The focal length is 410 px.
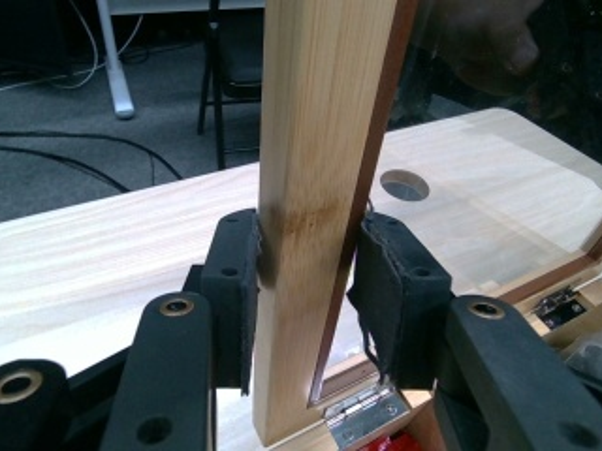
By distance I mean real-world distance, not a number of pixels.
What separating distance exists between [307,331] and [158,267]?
8.56 inches

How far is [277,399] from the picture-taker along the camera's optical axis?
5.58 inches

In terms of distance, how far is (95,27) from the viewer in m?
1.67

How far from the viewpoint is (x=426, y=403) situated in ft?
0.62

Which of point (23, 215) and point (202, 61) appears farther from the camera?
point (202, 61)

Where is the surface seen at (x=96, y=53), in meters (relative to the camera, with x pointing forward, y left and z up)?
(1.660, 0.867, 0.731)

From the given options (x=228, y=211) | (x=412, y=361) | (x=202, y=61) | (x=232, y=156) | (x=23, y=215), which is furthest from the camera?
(x=202, y=61)

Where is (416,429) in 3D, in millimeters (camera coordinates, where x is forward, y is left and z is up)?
(203, -56, -100)

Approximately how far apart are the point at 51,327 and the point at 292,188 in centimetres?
25.3

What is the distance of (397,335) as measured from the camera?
0.08m

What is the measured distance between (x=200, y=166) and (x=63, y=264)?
3.745 ft

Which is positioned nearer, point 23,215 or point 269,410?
point 269,410

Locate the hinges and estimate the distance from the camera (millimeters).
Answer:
(365, 414), 180 millimeters

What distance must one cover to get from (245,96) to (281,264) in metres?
1.01

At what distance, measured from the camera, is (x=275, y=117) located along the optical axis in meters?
0.08

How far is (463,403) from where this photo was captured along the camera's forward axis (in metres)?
0.07

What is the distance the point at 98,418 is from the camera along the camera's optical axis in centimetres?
5.9

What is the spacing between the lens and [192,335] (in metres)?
0.06
